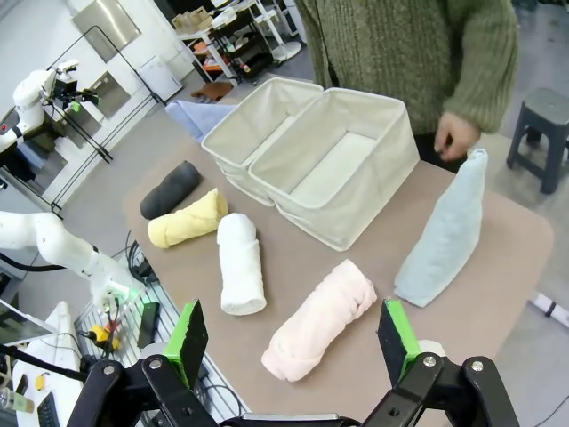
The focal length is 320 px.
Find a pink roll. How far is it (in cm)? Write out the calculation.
Pixel: (323, 318)
Opposite edges: (272, 373), (363, 274)
Size in the image = sqrt((363 - 272)^2 + (373 - 274)^2) = 134 px
True size ≈ 21.1 cm
Depth = focal length * true size / size in the image = 320 * 21.1 / 134 = 50.4 cm
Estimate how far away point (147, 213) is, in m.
0.887
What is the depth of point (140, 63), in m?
3.714
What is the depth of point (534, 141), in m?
1.375
